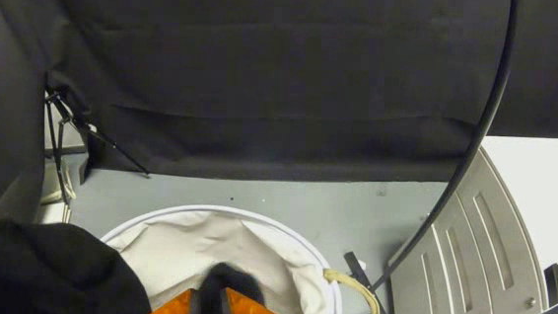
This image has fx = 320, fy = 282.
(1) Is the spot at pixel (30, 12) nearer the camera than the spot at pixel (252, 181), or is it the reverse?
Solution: the spot at pixel (30, 12)
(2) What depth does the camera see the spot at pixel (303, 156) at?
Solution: 1082 mm
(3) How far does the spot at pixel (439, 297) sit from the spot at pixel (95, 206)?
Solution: 1081 mm
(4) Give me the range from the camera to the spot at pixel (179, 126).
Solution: 972 mm
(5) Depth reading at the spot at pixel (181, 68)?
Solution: 830 mm
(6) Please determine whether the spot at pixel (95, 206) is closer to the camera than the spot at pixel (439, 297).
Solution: no
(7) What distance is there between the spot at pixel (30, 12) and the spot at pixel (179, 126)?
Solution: 657 mm
